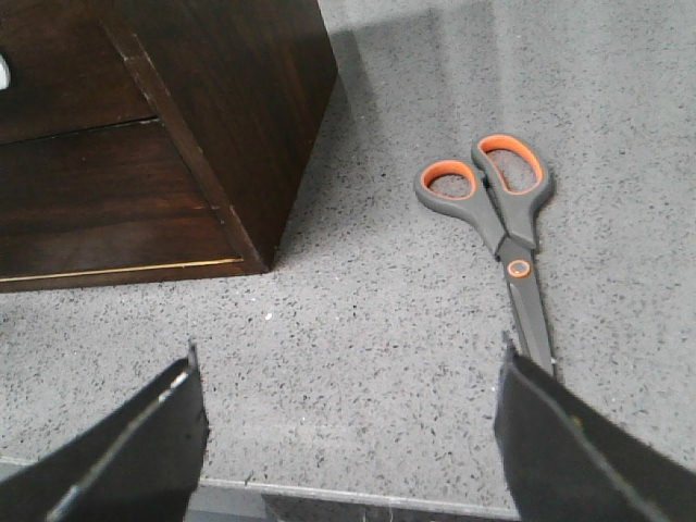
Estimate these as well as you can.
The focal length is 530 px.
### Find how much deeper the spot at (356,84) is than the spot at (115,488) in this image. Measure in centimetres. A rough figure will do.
about 40 centimetres

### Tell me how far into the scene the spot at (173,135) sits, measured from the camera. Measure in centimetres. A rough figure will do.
about 26 centimetres

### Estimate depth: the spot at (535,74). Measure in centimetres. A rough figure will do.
about 41 centimetres

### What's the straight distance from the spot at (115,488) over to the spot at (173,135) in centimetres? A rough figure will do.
about 21 centimetres

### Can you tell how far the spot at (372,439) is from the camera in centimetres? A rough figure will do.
about 24 centimetres

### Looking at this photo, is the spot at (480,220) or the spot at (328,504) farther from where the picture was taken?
the spot at (480,220)

